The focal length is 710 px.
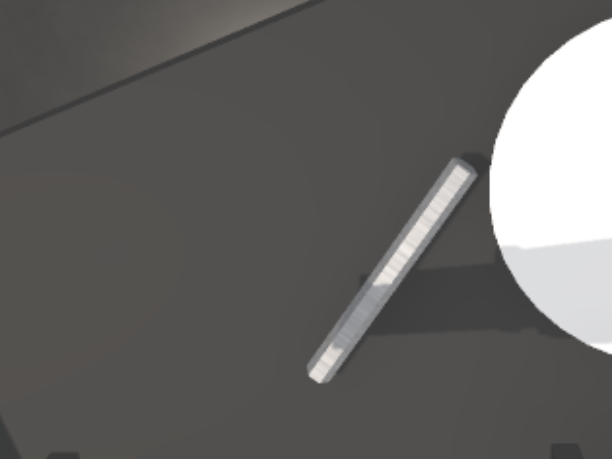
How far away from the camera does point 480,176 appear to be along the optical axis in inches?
7.17

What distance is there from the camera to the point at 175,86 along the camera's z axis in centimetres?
20.4

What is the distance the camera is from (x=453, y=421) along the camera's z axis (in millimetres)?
205

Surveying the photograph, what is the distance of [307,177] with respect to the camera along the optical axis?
0.20 m

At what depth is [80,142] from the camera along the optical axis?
0.22 m

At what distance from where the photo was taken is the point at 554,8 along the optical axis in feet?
0.54

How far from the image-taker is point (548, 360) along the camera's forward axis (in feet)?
0.62

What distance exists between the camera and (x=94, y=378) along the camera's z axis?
0.24m

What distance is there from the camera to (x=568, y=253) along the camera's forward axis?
0.18 m
